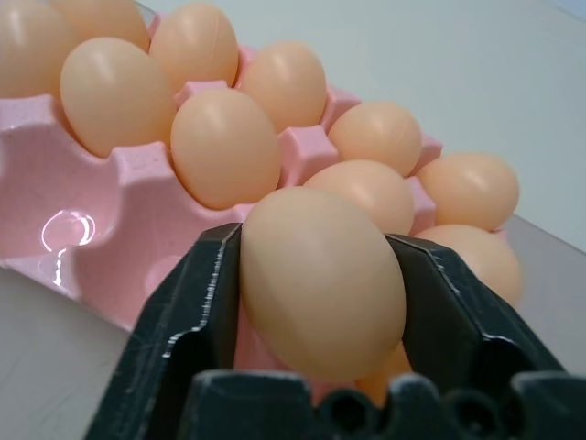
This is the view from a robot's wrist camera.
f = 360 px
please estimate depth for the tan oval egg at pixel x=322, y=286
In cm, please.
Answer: 7.5 centimetres.
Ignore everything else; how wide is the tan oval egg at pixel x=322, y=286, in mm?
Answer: 36 millimetres.
